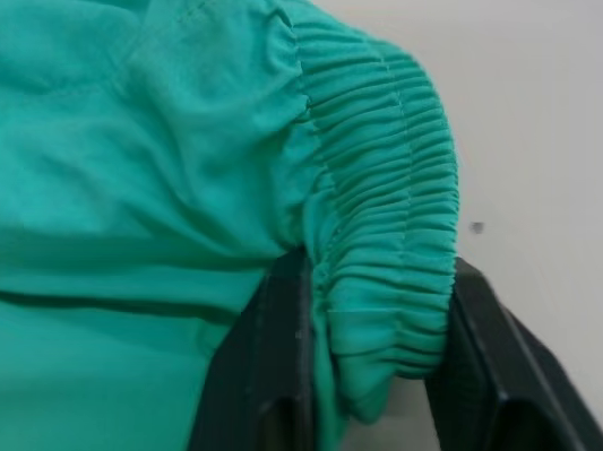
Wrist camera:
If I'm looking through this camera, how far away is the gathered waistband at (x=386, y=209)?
around 7.6 cm
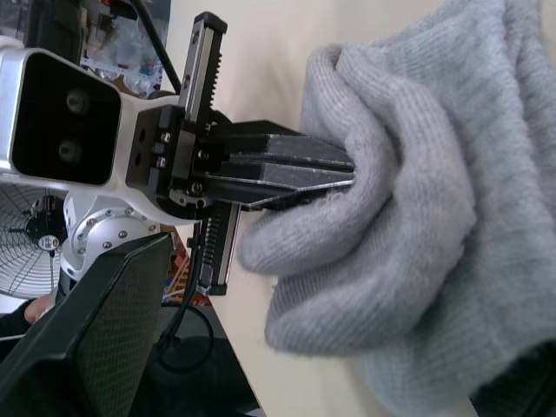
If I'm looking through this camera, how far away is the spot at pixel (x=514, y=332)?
around 6.2 cm
